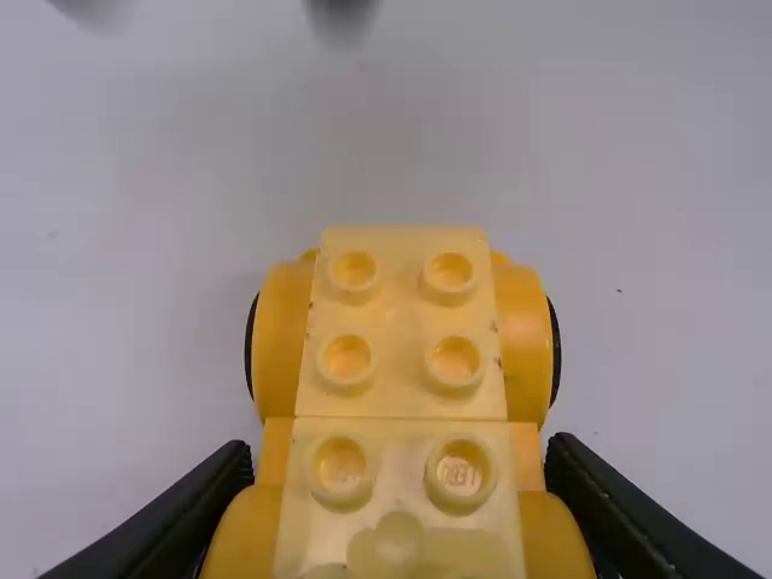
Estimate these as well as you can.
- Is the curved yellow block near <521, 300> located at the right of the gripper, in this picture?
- Yes
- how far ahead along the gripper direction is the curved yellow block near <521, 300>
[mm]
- Around 11 mm forward.
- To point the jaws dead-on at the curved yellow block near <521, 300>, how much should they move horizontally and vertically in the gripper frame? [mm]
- The gripper should go 24 mm right and 32 mm up.
